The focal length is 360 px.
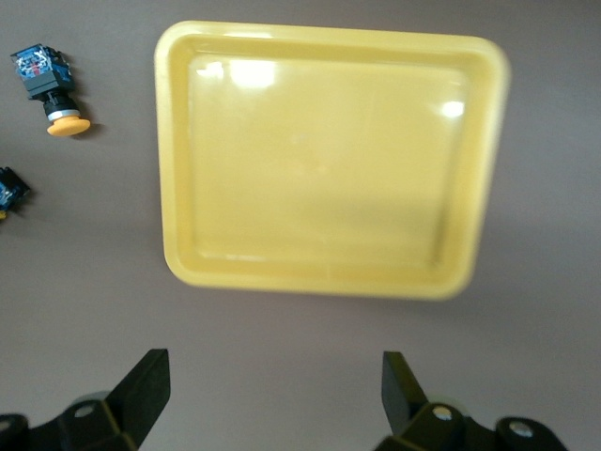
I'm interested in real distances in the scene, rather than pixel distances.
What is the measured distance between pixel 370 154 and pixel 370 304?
6.94 inches

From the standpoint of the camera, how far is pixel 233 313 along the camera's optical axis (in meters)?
0.439

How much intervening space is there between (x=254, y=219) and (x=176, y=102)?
14.4 centimetres

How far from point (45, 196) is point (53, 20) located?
7.18 inches

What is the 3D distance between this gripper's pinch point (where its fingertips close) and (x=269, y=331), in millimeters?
290

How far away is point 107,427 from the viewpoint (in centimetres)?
10.0

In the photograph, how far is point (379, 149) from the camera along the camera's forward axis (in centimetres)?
38.7

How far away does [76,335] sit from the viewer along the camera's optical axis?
45.0 cm

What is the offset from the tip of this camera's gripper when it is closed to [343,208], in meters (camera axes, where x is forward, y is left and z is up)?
(0.240, -0.055, 0.081)

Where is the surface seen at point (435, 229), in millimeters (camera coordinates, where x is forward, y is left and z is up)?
(410, -149, -3)

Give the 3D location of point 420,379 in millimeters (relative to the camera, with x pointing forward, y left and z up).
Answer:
(459, -149, -193)

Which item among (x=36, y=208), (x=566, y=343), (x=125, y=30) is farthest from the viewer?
(x=566, y=343)

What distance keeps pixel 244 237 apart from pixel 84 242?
186mm

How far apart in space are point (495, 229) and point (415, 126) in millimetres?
149

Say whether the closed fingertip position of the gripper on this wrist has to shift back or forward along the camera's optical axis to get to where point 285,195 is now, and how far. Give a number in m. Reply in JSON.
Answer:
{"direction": "forward", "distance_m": 0.237}

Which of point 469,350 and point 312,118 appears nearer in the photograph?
point 312,118

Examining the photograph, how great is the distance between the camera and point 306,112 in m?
0.378

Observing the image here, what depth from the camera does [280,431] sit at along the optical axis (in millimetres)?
483

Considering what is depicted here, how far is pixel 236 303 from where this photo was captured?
43.5cm

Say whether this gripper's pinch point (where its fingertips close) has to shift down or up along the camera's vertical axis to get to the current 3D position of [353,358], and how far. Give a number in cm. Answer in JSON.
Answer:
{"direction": "down", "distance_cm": 10.4}

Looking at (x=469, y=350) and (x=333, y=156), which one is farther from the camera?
(x=469, y=350)

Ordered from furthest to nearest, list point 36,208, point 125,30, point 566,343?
point 566,343 > point 36,208 > point 125,30

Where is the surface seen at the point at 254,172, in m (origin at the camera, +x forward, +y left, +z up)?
(0.395, 0.052, 0.059)

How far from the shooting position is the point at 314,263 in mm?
422

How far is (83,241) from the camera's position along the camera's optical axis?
41.7 centimetres

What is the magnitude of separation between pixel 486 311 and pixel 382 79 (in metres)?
0.295
